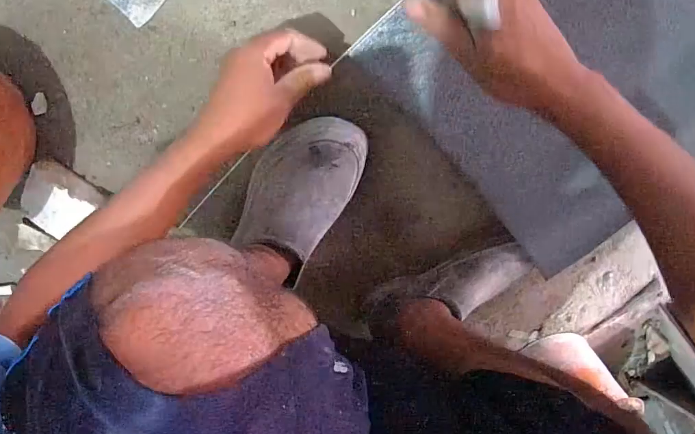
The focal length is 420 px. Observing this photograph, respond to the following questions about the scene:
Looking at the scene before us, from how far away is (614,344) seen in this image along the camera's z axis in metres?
0.70

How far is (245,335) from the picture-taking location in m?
0.13

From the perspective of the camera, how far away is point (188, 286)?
137mm

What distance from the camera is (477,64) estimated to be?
9.88 inches

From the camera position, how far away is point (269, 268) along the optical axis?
0.47 metres

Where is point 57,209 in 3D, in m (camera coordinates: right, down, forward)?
(-0.386, -0.016, 0.469)

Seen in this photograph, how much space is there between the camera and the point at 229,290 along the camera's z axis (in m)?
0.15

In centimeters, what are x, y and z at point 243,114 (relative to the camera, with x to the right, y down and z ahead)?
(-7.6, -7.8, 30.2)

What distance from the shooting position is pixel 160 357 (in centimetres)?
10.7

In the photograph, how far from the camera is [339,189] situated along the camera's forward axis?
0.46 m

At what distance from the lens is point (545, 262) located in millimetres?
512

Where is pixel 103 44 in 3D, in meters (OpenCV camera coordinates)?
(-0.272, -0.206, 0.395)
